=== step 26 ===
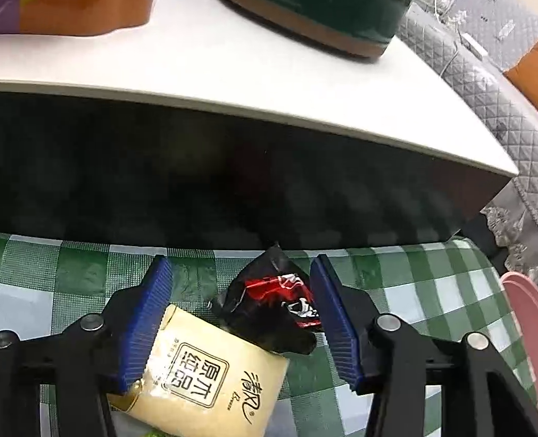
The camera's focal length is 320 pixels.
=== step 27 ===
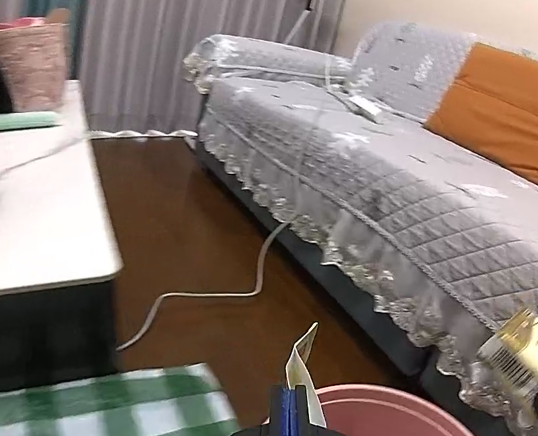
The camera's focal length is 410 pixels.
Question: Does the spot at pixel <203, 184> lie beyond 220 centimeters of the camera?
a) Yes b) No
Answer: b

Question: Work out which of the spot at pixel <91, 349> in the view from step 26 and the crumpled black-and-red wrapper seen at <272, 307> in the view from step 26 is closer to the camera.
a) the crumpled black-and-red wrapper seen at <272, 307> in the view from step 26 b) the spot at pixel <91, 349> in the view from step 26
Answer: b

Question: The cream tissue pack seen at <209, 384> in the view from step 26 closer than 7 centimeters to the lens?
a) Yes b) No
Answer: b

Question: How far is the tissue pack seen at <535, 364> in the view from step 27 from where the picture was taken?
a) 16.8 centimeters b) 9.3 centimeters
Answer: a

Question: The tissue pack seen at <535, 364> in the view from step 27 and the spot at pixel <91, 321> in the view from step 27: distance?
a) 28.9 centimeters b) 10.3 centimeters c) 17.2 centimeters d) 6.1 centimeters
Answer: a

